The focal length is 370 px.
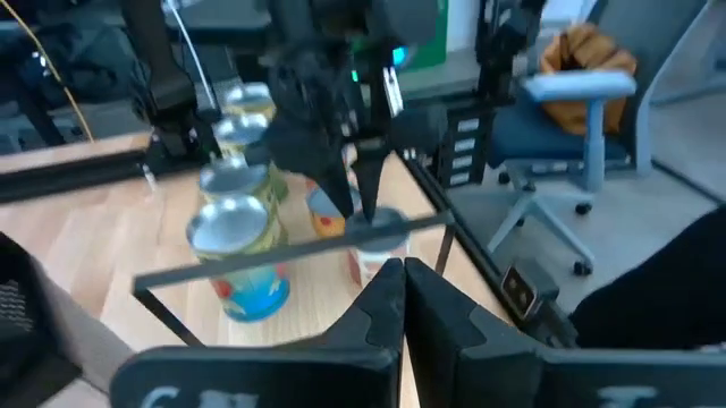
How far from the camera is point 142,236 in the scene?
19.90 inches

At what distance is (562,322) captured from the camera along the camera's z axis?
32.9 centimetres

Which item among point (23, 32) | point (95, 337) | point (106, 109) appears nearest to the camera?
point (95, 337)

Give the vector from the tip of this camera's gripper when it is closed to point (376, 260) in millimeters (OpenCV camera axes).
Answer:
(-1, 28, 217)

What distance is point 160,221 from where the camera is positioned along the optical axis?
527 millimetres

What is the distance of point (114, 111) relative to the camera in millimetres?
2780

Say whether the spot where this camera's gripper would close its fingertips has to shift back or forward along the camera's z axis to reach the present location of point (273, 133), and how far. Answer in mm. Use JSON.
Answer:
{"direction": "forward", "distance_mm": 160}

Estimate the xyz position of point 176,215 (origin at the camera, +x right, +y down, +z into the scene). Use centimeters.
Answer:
(-27.8, 1.2, 53.5)

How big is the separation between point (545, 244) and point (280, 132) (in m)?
1.526

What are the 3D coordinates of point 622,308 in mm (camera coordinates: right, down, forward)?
(515, 204, 732)

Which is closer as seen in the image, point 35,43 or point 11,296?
point 11,296

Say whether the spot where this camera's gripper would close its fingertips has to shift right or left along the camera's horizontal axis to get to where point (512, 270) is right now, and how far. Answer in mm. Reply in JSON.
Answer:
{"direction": "right", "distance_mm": 137}

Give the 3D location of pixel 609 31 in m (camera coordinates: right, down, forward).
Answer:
(0.805, -0.584, 1.200)

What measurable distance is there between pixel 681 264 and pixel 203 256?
0.759m

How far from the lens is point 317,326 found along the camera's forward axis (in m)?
0.335

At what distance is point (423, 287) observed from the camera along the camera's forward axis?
8.4 cm

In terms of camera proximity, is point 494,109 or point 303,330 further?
point 494,109

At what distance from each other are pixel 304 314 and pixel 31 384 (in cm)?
20.8

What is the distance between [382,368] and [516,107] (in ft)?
4.699

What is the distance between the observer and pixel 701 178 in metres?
1.806

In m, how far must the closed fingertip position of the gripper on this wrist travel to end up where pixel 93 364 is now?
0.198

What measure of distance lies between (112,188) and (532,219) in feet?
5.181

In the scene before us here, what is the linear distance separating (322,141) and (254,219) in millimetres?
98

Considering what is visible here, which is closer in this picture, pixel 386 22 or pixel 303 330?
pixel 386 22

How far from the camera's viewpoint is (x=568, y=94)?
0.895m

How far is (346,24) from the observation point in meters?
0.250

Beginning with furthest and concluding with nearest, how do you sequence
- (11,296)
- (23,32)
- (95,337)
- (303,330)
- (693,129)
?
(693,129)
(23,32)
(303,330)
(95,337)
(11,296)
